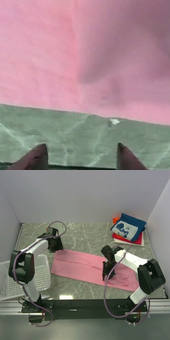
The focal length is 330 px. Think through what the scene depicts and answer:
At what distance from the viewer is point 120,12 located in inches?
5.79

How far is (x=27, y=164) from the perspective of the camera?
0.374 feet

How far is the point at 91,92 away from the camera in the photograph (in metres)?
0.194

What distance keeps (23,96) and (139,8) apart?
0.332 ft

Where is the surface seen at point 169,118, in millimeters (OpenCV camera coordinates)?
(53, 21, 202)

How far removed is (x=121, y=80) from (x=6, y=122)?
0.346 feet

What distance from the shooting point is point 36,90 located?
204 mm

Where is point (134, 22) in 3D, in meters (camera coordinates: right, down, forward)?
(0.022, -0.028, 0.150)

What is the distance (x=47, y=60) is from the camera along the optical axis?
0.597 feet

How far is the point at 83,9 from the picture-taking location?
0.150 m

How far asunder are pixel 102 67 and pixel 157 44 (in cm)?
3.2

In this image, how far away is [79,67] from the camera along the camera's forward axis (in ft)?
0.590

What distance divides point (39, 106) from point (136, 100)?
6.3cm

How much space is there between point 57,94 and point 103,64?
0.136 ft

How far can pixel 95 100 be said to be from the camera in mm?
198

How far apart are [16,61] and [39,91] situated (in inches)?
1.06

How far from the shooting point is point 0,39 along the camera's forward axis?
0.574 ft

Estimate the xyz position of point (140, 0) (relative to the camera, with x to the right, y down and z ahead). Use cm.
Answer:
(2.3, -3.5, 14.1)
